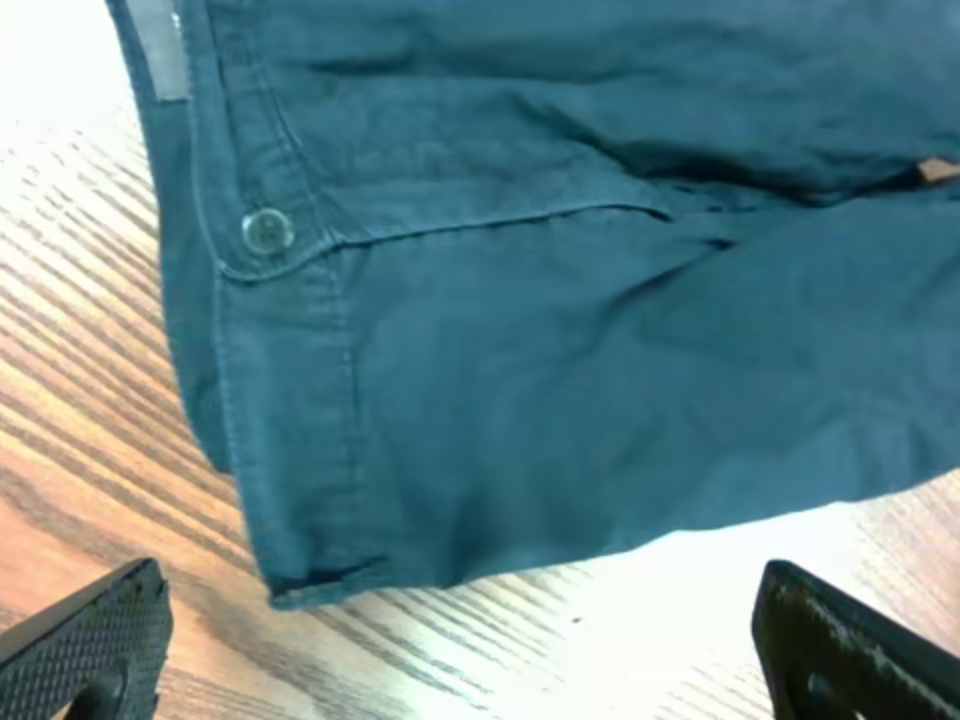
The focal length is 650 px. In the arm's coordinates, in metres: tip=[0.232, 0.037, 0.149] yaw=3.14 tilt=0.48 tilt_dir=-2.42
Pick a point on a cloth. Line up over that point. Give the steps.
Cloth: at (593, 307)
Going straight down, the gripper lands at: (310, 393)
Offset right in the picture: about 0.116 m
Offset up in the picture: about 0.031 m
Picture right, in the arm's axes = (cos(yaw), sin(yaw)) = (cos(3.14), sin(3.14)) = (-1.000, 0.002)
Picture up, in the arm's axes = (-sin(yaw), cos(yaw)) = (-0.002, -1.000)
Move = offset right * picture right + offset up * picture up = 0.116 * (-1.000, 0.002) + 0.031 * (-0.002, -1.000) = (-0.116, -0.031) m
Target = tip + move = (0.232, 0.037) + (-0.116, -0.031) = (0.116, 0.006) m
Distance to move = sqrt((-0.116)^2 + (-0.031)^2) = 0.120 m
Lined up already (within 0.02 m)? 0.120 >= 0.02, so no
